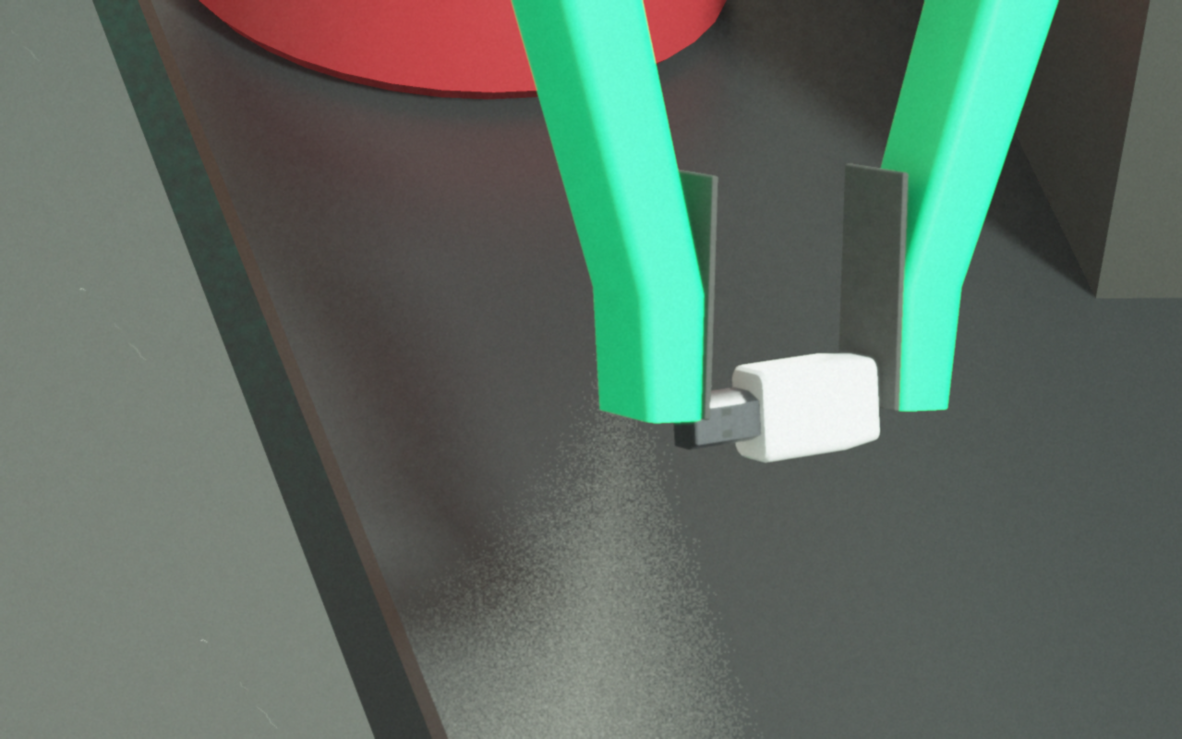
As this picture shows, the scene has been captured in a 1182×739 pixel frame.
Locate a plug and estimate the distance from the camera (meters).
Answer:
(790, 408), 0.763 meters

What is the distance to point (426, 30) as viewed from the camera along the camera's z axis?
1.000 metres

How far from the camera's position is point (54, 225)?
2276 millimetres

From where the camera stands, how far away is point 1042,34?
2.533 ft

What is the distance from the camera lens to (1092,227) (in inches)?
38.23

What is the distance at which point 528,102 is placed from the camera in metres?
1.015

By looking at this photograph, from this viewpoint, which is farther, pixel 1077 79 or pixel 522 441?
pixel 1077 79

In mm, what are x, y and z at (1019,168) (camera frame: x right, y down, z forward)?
(90, -42, 1012)

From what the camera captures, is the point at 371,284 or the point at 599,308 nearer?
the point at 599,308

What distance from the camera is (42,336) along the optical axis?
2.193m

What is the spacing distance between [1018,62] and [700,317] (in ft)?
0.227

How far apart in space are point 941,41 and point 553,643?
0.464 feet

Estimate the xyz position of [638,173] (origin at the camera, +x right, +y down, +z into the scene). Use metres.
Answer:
(0.007, -0.030, 0.739)

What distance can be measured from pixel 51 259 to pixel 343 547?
1385mm

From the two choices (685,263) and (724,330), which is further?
(724,330)

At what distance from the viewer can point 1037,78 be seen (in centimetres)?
100.8

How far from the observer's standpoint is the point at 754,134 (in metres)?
1.013

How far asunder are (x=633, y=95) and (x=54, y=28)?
1729mm
